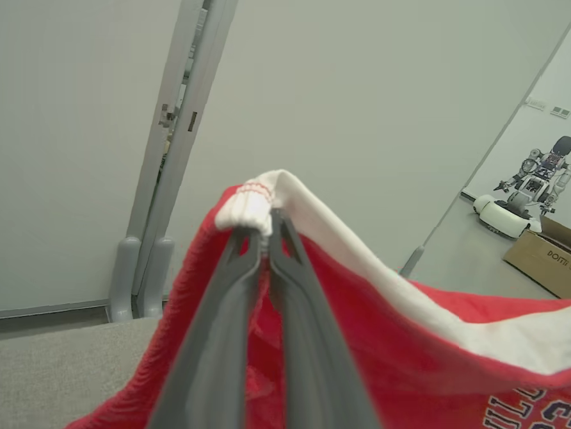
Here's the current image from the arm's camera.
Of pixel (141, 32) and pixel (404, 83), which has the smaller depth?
pixel (141, 32)

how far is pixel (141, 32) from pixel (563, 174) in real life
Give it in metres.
3.988 meters

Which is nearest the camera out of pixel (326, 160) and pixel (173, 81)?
pixel (173, 81)

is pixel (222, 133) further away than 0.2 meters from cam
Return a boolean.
true

